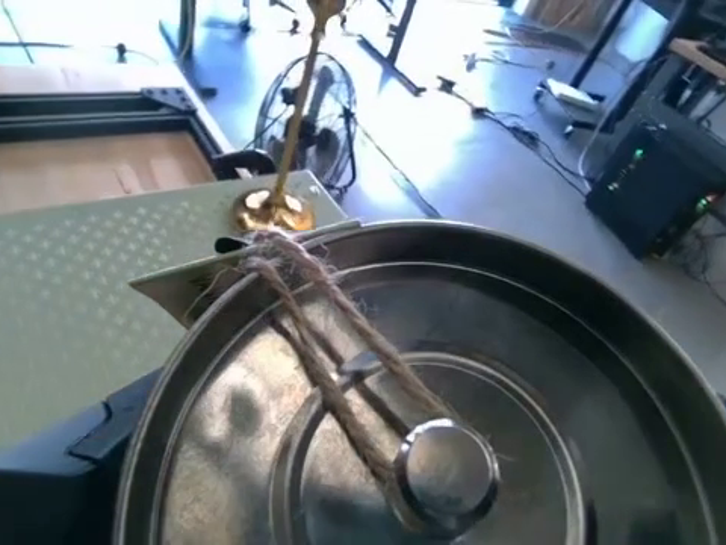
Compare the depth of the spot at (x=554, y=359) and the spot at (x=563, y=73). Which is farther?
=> spot at (x=563, y=73)
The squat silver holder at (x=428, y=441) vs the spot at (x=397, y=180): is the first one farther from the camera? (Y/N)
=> N
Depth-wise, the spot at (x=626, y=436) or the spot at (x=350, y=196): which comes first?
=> spot at (x=626, y=436)
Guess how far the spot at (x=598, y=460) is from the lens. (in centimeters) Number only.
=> 7.5
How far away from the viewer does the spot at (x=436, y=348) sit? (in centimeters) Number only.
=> 8.0
